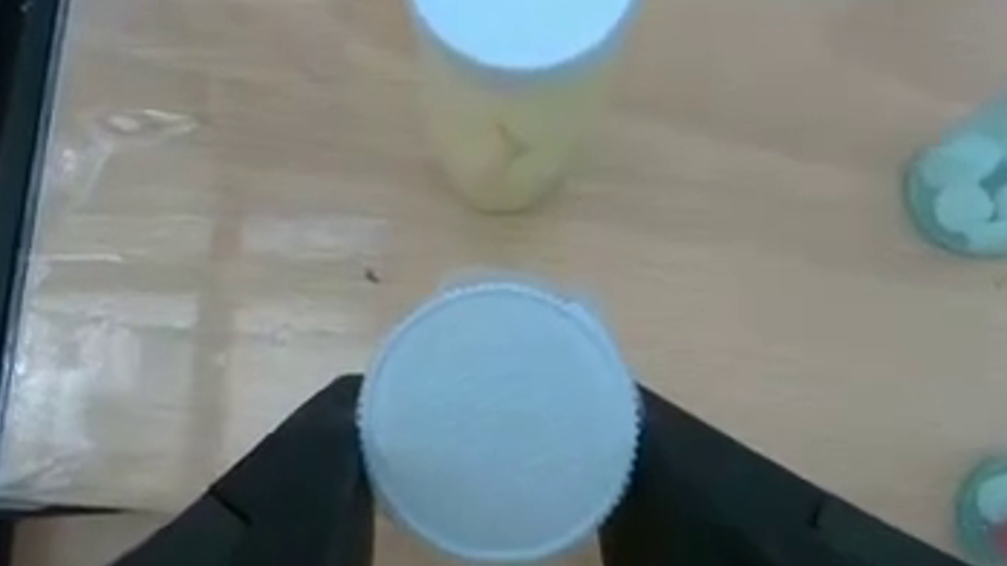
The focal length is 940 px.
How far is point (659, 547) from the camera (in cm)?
7.9
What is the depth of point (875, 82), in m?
0.166
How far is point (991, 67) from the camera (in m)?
0.165
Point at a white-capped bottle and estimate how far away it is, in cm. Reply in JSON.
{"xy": [500, 425], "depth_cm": 8.9}
